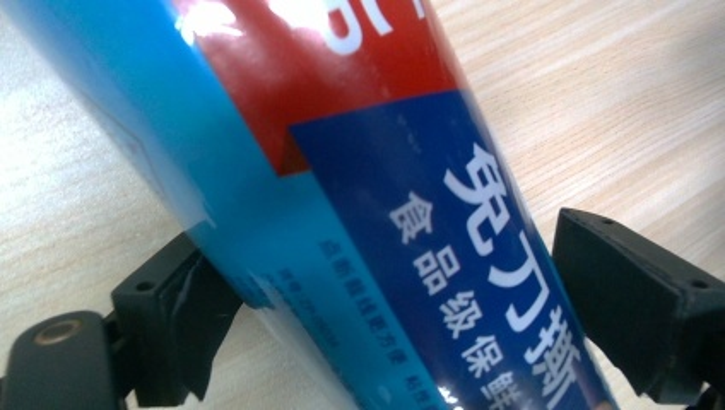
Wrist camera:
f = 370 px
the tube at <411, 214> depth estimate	5.2 centimeters.
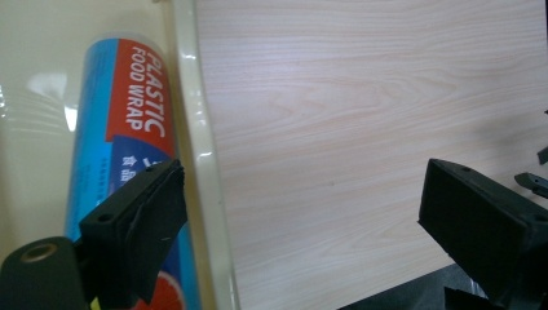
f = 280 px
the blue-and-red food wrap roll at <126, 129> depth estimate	16.3 centimeters.
